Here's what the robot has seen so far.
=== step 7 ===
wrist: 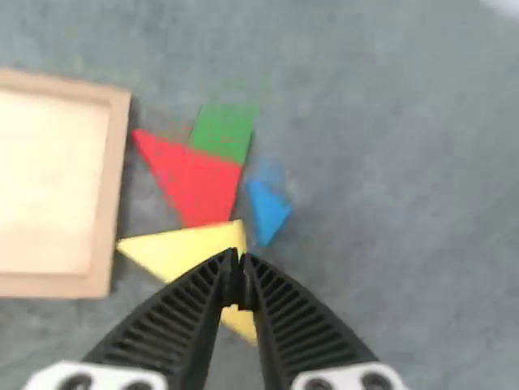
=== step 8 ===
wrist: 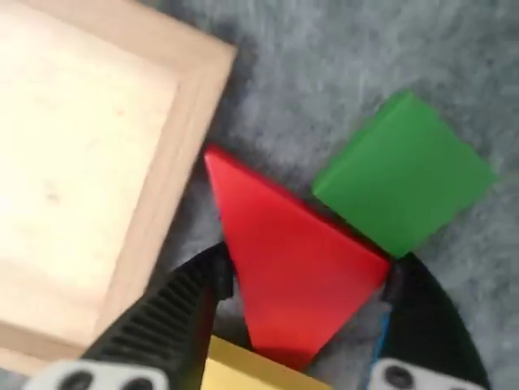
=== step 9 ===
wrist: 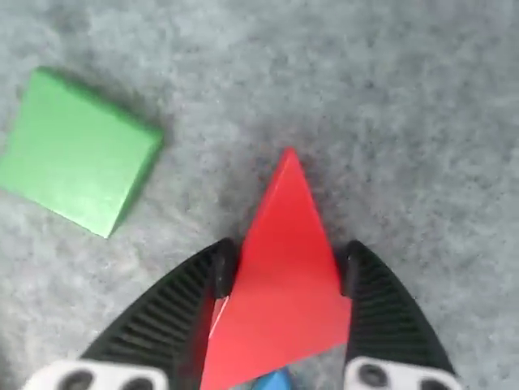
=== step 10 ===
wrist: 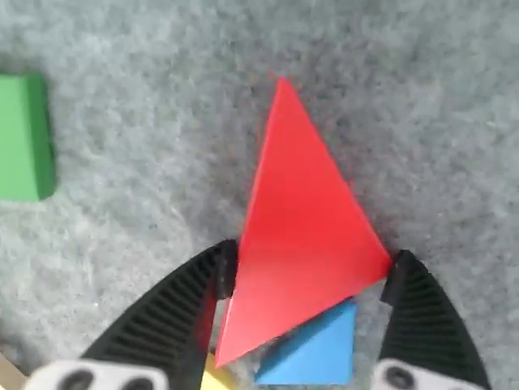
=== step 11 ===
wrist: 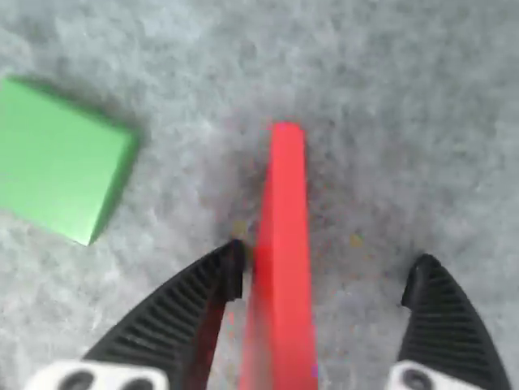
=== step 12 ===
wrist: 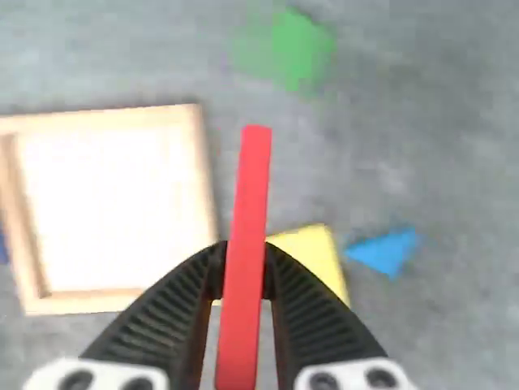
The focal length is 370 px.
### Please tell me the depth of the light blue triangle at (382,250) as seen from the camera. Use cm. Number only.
22.5

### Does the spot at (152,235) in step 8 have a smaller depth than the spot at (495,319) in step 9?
yes

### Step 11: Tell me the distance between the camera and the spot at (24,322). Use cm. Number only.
12.7

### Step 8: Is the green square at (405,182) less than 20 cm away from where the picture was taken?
yes

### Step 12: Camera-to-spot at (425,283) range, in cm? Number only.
23.7

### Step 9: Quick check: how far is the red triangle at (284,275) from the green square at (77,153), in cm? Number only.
7.0

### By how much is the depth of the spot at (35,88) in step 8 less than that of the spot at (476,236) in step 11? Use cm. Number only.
2.2

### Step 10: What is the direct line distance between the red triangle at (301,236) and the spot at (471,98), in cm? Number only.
6.2

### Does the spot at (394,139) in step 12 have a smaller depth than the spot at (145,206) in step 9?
no

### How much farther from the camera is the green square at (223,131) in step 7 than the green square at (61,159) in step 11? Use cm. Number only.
14.2

